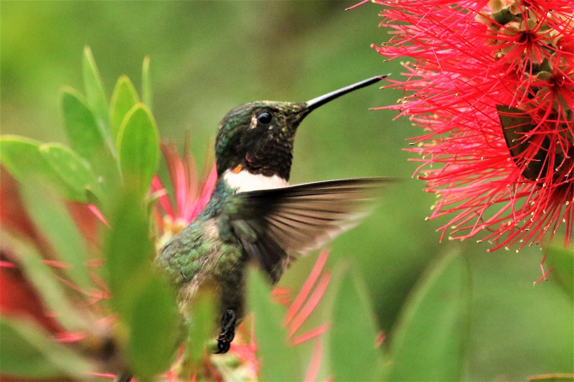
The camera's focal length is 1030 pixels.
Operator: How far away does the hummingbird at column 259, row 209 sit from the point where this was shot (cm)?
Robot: 19.8 cm
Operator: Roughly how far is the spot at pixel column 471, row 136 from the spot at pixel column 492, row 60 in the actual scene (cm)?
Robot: 1.5 cm
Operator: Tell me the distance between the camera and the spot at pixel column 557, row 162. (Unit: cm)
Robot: 17.4 cm
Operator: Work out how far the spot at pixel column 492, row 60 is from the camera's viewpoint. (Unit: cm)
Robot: 17.5 cm
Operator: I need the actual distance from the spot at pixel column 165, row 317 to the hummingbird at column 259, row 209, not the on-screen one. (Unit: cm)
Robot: 7.2 cm
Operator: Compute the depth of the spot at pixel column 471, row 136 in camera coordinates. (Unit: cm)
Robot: 18.2 cm
